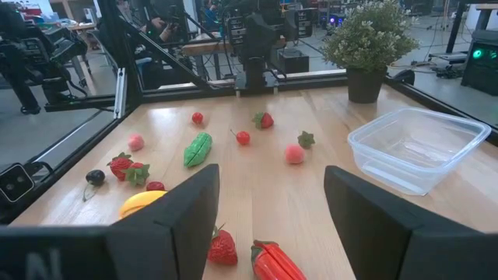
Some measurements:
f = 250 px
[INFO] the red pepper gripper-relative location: right 0.5 inches, down 4.9 inches, forward 2.7 inches
